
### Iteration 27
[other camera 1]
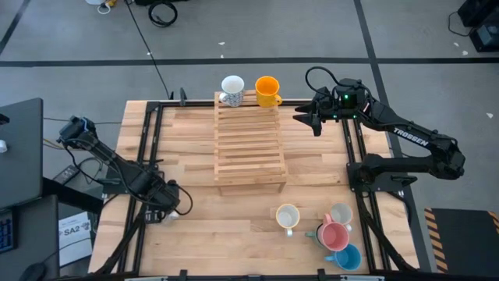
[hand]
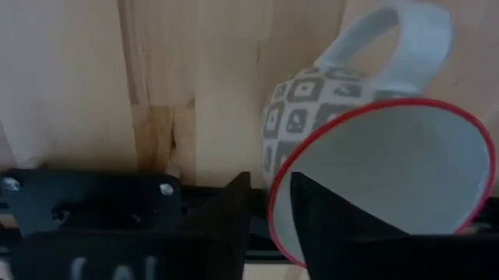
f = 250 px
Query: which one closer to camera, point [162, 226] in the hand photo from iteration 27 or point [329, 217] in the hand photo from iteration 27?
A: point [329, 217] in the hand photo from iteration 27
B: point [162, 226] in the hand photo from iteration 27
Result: A: point [329, 217] in the hand photo from iteration 27

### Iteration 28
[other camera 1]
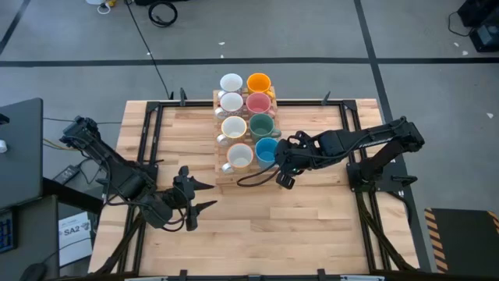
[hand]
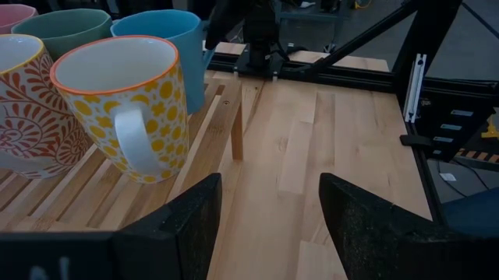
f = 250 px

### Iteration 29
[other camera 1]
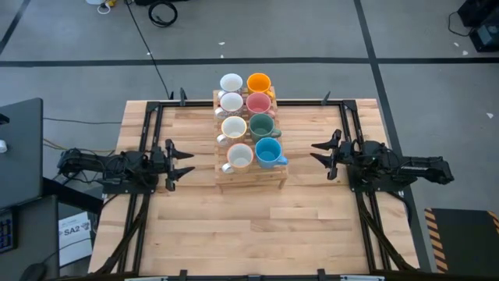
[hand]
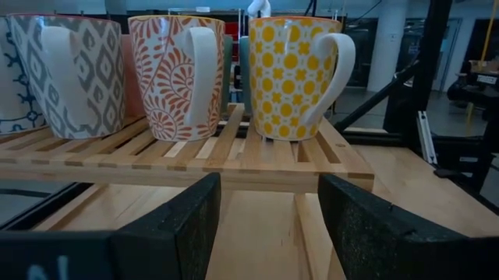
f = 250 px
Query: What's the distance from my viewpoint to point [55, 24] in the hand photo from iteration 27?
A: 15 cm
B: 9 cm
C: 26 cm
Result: A: 15 cm
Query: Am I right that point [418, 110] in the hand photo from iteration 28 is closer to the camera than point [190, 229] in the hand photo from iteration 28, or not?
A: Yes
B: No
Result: B: No
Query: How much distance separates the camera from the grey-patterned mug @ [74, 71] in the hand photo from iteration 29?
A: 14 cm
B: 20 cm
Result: B: 20 cm
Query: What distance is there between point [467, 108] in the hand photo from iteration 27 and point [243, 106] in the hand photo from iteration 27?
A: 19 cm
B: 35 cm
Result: A: 19 cm
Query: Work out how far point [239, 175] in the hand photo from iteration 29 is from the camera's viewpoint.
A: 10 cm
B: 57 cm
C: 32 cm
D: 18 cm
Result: D: 18 cm
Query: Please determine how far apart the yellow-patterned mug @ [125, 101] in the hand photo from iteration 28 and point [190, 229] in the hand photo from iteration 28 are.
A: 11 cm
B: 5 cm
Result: A: 11 cm
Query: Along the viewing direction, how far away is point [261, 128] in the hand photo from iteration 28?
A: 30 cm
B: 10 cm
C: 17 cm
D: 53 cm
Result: D: 53 cm
